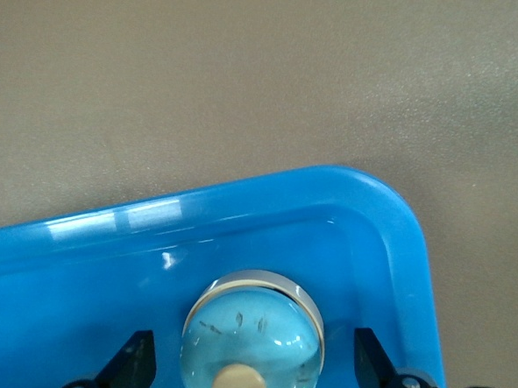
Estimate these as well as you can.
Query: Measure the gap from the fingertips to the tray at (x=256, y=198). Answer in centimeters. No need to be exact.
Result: approx. 8 centimeters
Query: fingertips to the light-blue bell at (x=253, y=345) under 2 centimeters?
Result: no
